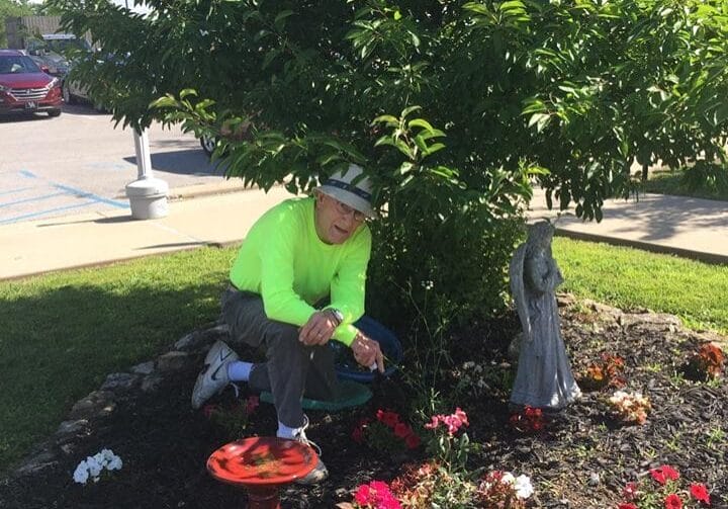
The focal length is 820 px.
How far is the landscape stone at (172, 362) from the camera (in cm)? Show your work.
Edge pixels: (156, 363), (188, 358)
Physical size: about 17.7 cm
Apparent size = sqrt((188 - 156)^2 + (363 - 358)^2) = 32 px
Depth = focal length * physical size / apparent size = 820 * 17.7 / 32 = 453.6 cm
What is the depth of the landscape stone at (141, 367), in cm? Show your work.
Edge pixels: (132, 372), (154, 366)
Physical size: about 12.4 cm
Apparent size = sqrt((154 - 132)^2 + (372 - 366)^2) = 23 px
Depth = focal length * physical size / apparent size = 820 * 12.4 / 23 = 442.1 cm
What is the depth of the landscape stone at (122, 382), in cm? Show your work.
Edge pixels: (102, 383), (138, 378)
Physical size: about 19.2 cm
Apparent size = sqrt((138 - 102)^2 + (383 - 378)^2) = 36 px
Depth = focal length * physical size / apparent size = 820 * 19.2 / 36 = 437.3 cm
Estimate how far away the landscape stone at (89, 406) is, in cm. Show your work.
Edge pixels: (68, 413), (115, 404)
Physical size: about 23.3 cm
Apparent size = sqrt((115 - 68)^2 + (413 - 404)^2) = 48 px
Depth = focal length * physical size / apparent size = 820 * 23.3 / 48 = 398.0 cm
